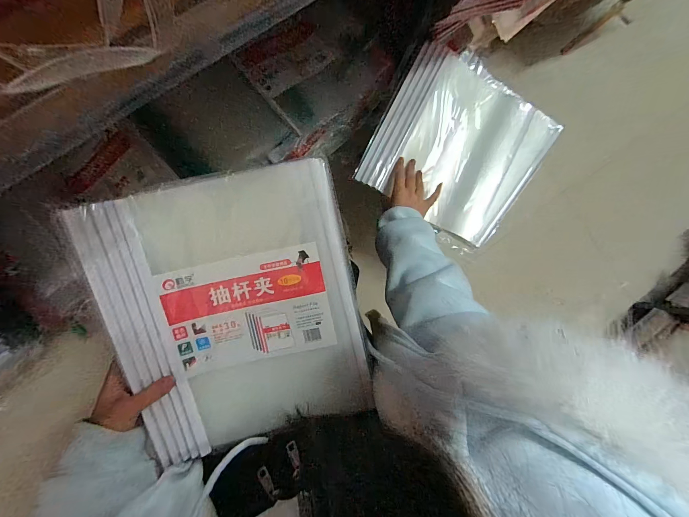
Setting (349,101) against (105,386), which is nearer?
(105,386)

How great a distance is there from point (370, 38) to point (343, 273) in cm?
52.6

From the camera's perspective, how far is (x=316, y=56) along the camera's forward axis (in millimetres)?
608

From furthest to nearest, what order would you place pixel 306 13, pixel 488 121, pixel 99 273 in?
1. pixel 488 121
2. pixel 306 13
3. pixel 99 273

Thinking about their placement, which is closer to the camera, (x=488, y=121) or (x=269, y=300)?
(x=269, y=300)

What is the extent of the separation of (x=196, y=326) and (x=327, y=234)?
182 mm

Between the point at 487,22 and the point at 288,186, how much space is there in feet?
2.294

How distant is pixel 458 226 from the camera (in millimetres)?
631

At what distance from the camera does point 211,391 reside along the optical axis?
1.216 feet

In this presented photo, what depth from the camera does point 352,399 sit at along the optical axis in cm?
36.4

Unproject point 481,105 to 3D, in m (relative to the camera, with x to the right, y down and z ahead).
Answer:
(0.270, -0.301, 0.618)

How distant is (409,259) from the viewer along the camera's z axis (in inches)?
18.53

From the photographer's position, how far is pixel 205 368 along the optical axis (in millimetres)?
366

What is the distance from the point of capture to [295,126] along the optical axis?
2.028ft

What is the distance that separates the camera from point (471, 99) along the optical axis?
0.612m

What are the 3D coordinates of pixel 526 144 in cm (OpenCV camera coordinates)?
(36.4, -22.7, 62.6)

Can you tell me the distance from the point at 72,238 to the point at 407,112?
1.766ft

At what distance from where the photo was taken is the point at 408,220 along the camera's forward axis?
0.522 meters

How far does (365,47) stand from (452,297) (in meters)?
0.539

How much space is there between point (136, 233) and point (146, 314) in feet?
0.288

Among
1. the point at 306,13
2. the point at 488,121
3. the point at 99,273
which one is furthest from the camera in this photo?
the point at 488,121

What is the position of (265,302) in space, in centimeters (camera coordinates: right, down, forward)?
(-9.1, 5.1, 36.3)

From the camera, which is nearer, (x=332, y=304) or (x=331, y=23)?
(x=332, y=304)
